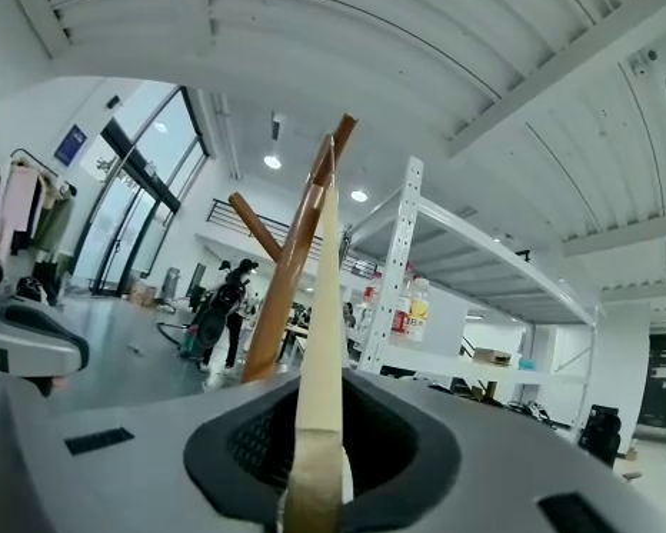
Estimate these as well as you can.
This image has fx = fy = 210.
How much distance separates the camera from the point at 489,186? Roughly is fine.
Maybe 1.6 meters.
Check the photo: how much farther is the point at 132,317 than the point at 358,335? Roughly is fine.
Around 2.2 meters, I think.
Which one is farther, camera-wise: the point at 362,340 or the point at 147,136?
The point at 147,136 is the more distant one.
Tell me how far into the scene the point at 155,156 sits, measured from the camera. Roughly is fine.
Its depth is about 3.4 meters.
